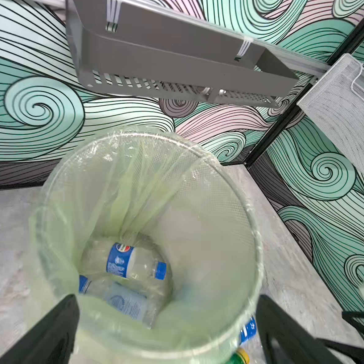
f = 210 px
Operator: I need the approach-axis distance from the fingertips to the bin located at (x=244, y=218).
Robot: 17.6 centimetres
Operator: Relative to my gripper, is the bin located at (x=244, y=218) on the left or the right?
Robot: Right
